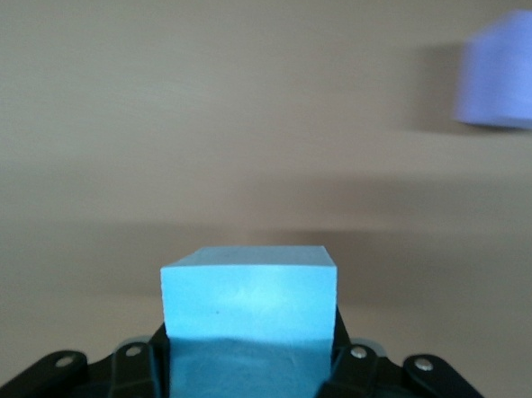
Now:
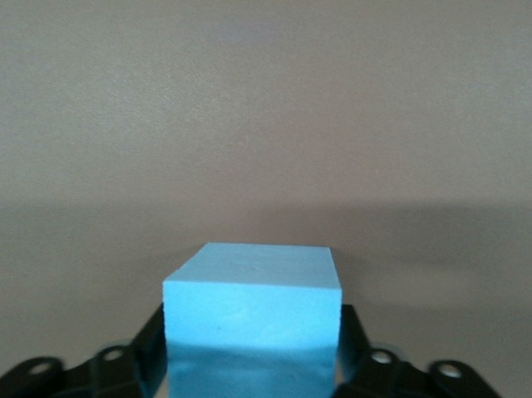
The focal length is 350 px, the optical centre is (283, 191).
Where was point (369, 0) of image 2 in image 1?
out of view
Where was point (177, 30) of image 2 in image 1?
[457, 207]
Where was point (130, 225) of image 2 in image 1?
[413, 321]
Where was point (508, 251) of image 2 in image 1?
out of view
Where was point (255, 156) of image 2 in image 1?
[496, 283]
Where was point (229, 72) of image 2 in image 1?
[486, 234]
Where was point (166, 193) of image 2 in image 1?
[438, 303]
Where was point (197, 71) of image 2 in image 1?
[466, 232]
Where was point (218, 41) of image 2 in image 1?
[481, 215]
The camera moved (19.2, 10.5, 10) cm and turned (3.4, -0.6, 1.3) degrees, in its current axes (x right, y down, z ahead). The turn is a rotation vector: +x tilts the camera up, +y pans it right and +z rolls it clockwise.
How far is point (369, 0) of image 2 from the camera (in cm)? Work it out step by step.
Match in image 1: out of view, so can't triangulate
Depth ≈ 16.6 cm
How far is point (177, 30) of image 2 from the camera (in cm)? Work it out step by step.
Match in image 1: (457, 207)
Lens distortion: small
Without the rotation = (457, 207) rotated by (-3.4, 0.6, -1.3) degrees = (463, 224)
Parallax in x = 463 - 177 = 286 px
Pixels from centre = 463 - 283 = 180 px
Depth = (focal length * move right - pixels from centre * move ahead) / parallax = (350 * 19.2 - 180 * 10) / 286 = (6720 - 1800) / 286 = 4920 / 286 = 17.2 cm
